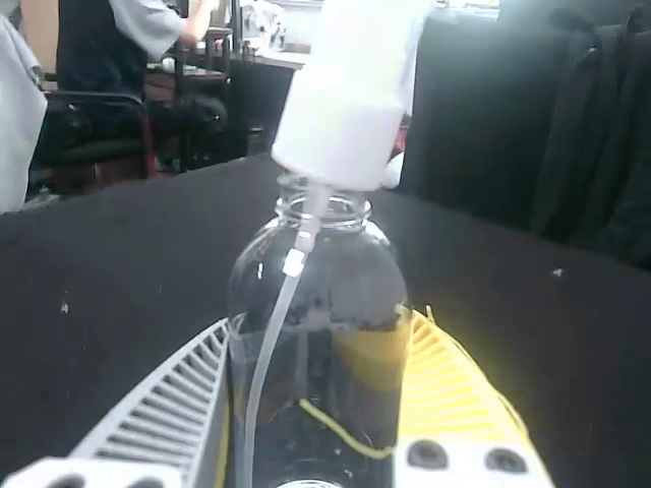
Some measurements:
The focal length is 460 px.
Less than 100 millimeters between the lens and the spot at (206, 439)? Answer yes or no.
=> Yes.
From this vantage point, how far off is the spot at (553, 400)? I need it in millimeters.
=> About 234 millimeters from the camera.
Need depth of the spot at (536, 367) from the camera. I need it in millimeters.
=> The spot at (536, 367) sits about 256 millimeters away.
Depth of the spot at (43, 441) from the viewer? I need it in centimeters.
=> 18.0 centimeters, roughly.
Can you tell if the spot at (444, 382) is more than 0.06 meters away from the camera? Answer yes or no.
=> Yes.
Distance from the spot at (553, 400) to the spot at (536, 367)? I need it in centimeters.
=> Best guess: 2.4 centimeters.
